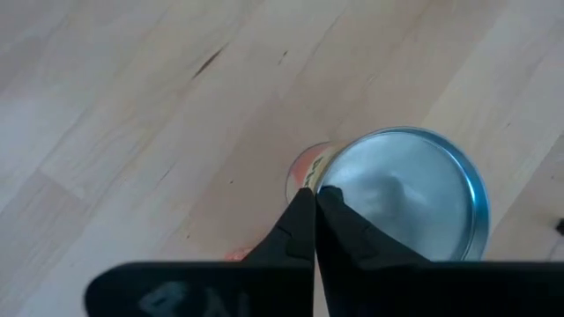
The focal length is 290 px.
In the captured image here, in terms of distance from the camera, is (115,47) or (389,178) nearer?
(389,178)

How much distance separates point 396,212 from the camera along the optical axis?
12.8cm

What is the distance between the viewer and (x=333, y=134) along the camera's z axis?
181 millimetres

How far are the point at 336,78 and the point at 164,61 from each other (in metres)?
0.107

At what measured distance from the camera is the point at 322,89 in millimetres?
179

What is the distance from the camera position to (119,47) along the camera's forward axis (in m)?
0.169

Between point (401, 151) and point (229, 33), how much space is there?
0.123 m

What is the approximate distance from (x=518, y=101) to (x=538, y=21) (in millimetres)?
55

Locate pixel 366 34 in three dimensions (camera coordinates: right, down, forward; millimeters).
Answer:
(55, -78, 180)

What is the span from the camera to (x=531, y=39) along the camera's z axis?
0.616 feet

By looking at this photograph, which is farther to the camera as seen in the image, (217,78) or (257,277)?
(217,78)

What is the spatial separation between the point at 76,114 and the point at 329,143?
15.5 centimetres

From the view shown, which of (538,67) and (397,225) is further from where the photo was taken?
(538,67)

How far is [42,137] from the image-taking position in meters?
0.168

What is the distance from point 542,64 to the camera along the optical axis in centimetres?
18.9

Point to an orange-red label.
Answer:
(305,167)

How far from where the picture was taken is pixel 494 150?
0.619 feet

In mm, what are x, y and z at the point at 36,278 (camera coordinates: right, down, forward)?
(-149, 75, 170)
